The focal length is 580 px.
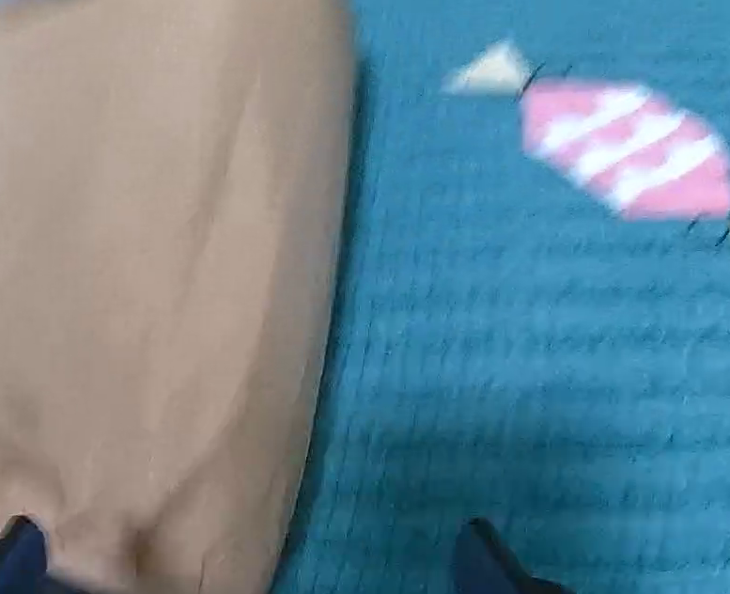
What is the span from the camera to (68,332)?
172 mm

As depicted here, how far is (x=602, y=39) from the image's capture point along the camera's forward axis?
260 mm

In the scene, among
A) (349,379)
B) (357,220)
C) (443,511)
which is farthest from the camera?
(357,220)

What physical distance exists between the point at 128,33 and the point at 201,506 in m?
0.18

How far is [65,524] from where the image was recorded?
0.15m

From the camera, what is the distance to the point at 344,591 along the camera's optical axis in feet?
0.57

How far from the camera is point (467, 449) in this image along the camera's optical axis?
188 millimetres

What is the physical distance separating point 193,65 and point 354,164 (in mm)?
93

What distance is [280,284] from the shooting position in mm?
168

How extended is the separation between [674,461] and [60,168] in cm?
23.9

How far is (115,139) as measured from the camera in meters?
0.19

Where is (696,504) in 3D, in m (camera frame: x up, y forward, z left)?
(-0.061, 0.159, -0.112)

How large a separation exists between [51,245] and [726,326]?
245mm

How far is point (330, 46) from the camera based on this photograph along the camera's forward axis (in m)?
0.20

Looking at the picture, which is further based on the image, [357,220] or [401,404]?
[357,220]

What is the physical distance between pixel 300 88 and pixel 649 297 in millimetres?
143

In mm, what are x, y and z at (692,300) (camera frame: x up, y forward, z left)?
(3, 190, -123)

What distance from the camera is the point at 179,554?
0.476 feet

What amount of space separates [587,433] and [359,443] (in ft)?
0.26

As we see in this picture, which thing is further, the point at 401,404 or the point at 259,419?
the point at 401,404

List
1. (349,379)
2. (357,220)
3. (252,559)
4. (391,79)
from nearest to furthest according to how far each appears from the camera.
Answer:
1. (252,559)
2. (349,379)
3. (357,220)
4. (391,79)

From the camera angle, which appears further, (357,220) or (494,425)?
(357,220)

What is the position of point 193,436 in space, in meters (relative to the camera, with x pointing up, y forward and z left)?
(-0.039, 0.154, 0.048)
